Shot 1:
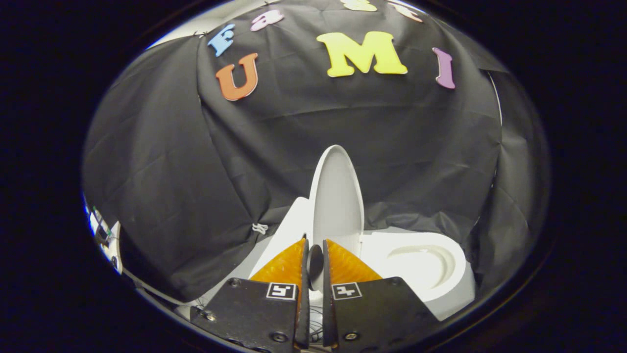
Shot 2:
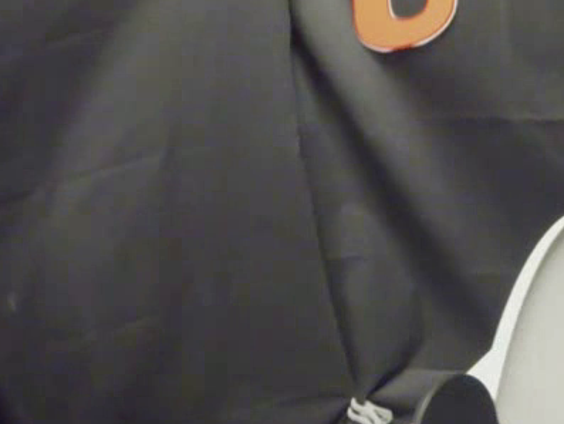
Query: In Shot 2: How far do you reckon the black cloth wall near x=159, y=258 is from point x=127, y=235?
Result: 0.109 metres.
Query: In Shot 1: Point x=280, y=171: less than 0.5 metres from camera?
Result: No.
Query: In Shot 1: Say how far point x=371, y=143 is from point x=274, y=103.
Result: 0.595 metres.
